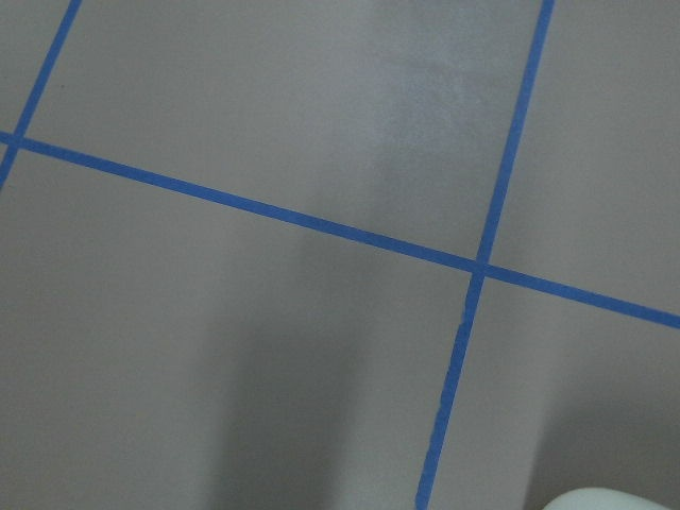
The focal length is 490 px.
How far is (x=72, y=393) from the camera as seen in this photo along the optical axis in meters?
0.380

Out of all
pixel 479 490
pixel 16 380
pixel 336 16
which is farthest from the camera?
pixel 336 16

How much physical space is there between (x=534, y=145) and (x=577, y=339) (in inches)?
6.18

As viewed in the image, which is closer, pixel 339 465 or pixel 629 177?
pixel 339 465

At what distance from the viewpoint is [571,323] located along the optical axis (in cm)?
37.5

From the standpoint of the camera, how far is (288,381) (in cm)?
37.5

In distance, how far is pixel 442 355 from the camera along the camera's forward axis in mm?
375

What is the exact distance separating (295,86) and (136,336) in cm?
24.1

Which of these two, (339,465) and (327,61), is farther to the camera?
(327,61)

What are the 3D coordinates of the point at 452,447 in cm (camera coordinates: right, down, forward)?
(8.2, 14.4, 36.4)

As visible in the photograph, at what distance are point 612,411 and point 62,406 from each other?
0.417 m

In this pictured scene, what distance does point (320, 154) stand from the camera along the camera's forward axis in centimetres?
40.4

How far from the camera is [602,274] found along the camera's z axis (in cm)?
38.0

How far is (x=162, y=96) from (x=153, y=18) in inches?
2.93

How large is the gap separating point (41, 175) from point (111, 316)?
135 mm

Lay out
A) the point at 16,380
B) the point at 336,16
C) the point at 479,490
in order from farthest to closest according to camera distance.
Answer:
the point at 336,16 → the point at 16,380 → the point at 479,490

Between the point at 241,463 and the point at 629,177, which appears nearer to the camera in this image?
the point at 241,463

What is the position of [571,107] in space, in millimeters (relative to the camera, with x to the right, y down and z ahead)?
(188, -119, 402)

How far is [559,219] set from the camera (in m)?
0.388

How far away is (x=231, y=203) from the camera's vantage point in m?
0.400

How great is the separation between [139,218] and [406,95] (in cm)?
24.2

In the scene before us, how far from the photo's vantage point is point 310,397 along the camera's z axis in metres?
0.373

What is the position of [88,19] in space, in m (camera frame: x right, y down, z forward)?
(-0.224, -0.207, 0.433)
